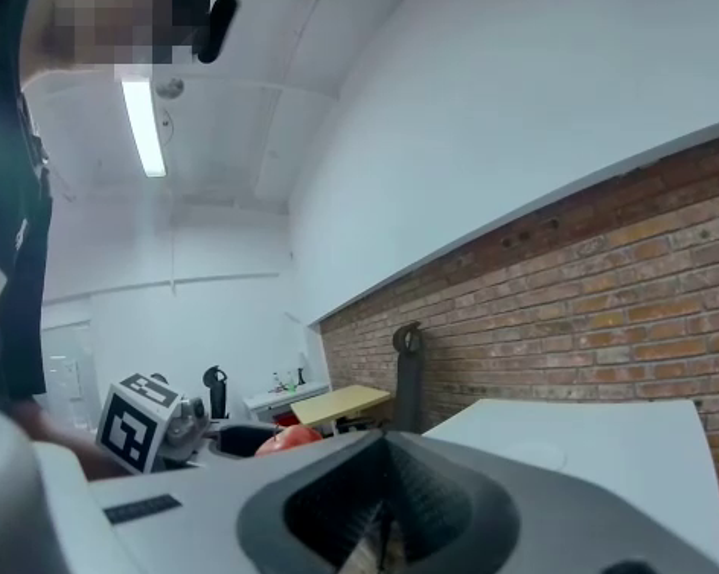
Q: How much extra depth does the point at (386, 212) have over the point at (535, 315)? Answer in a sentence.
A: It's 55.3 cm deeper.
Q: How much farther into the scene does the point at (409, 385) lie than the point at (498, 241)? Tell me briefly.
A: Around 15.1 cm deeper.
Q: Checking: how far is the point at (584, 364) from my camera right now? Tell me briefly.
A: 50.2 cm, roughly.
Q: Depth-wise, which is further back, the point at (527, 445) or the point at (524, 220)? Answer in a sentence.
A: The point at (524, 220) sits farther back.
